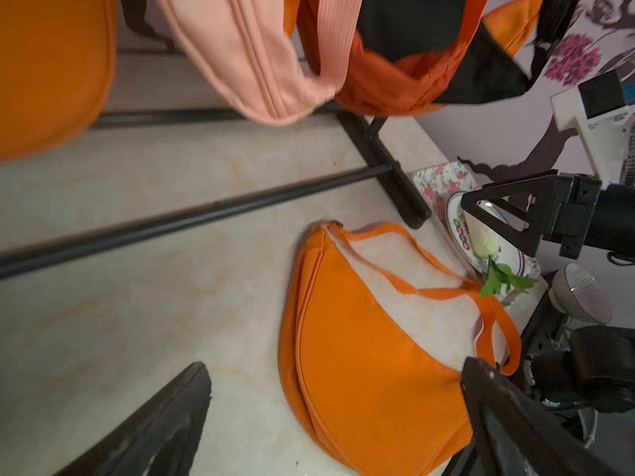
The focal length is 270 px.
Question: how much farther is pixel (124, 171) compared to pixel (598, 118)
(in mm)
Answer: Around 115 millimeters, I think.

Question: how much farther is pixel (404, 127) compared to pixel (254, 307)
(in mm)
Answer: Around 327 millimeters, I think.

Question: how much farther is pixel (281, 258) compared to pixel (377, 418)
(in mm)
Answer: Around 68 millimeters, I think.

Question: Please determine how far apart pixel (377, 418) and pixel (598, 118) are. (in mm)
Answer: Looks like 342 millimeters.

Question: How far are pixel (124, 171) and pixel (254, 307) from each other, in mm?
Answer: roughly 220 millimeters

